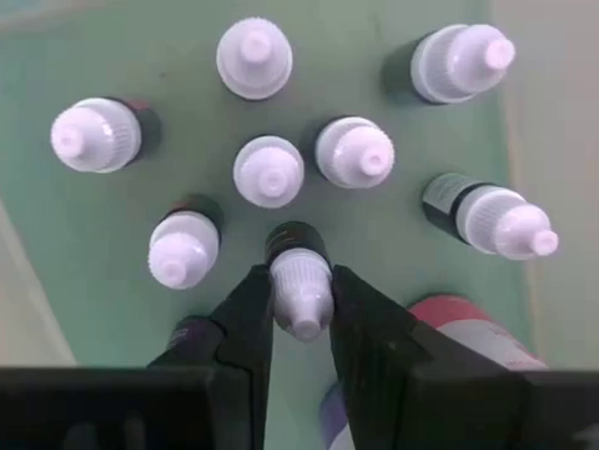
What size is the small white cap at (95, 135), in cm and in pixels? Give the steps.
Real span ≈ 2.1 cm
Edge pixels: (51, 135), (140, 135)
Apparent span = 140 - 51 = 89 px
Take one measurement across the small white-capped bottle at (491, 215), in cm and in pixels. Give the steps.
Real span ≈ 1.7 cm
Edge pixels: (481, 250), (500, 188)
Apparent span = √((500 - 481)² + (250 - 188)²) = 65 px
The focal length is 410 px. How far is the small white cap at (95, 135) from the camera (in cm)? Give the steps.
Depth = focal length × real span / apparent span = 410 × 2.1 / 89 = 9.7 cm
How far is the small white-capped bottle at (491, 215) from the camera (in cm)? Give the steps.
Depth = focal length × real span / apparent span = 410 × 1.7 / 65 = 10.7 cm
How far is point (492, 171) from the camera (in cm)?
13.4
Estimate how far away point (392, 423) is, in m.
0.069
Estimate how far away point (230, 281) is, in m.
0.142
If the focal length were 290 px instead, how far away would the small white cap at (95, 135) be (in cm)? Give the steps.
Depth = focal length × real span / apparent span = 290 × 2.1 / 89 = 6.8 cm
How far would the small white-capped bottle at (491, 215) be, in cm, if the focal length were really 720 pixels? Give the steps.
Depth = focal length × real span / apparent span = 720 × 1.7 / 65 = 18.8 cm
